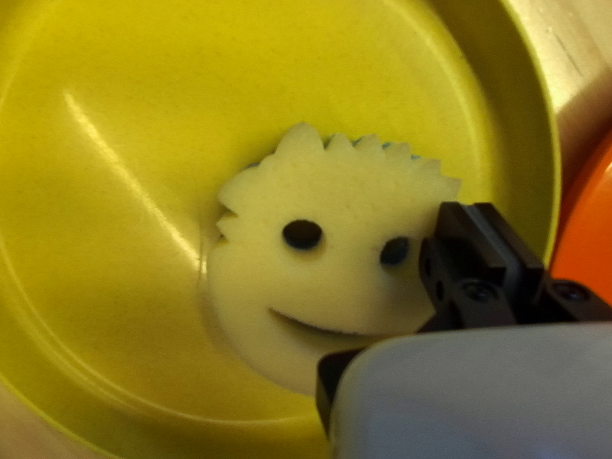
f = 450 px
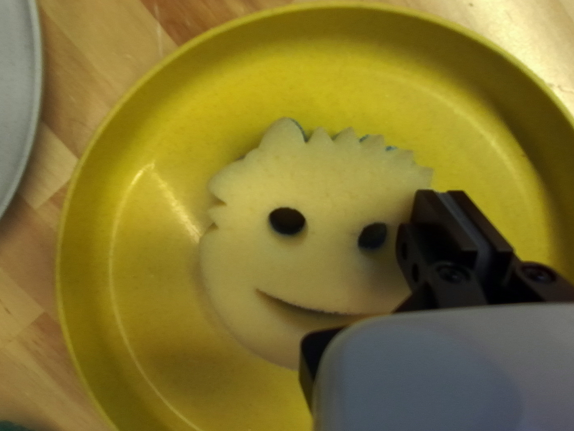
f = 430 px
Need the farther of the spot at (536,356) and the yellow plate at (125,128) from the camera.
yellow plate at (125,128)

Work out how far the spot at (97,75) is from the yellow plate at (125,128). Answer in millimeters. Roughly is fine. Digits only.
33

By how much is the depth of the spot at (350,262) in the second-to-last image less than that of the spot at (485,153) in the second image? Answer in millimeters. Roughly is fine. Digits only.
35

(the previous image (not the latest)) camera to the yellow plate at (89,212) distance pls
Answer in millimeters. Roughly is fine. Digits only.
193

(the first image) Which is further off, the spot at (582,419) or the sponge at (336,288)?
sponge at (336,288)

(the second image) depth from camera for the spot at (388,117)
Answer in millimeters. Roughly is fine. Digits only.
197

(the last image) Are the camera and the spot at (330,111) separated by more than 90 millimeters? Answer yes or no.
Yes

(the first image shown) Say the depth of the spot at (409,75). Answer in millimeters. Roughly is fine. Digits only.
192

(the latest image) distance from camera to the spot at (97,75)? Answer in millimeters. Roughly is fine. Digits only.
191

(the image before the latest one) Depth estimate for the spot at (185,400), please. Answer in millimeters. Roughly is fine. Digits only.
216

